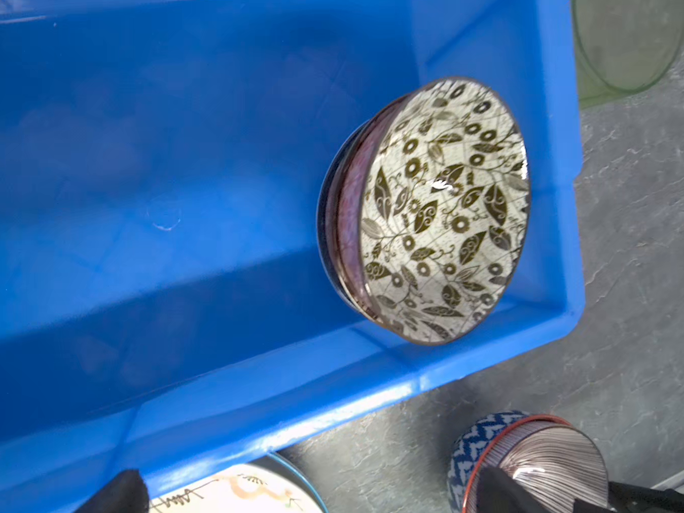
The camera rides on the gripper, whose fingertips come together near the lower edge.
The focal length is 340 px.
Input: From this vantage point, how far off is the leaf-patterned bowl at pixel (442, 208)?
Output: From where the picture was taken, the leaf-patterned bowl at pixel (442, 208) is about 215 millimeters away.
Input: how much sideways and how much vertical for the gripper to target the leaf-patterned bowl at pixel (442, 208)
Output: Aiming the tool tip at the leaf-patterned bowl at pixel (442, 208) without moving forward requires 89 millimeters right and 37 millimeters up.
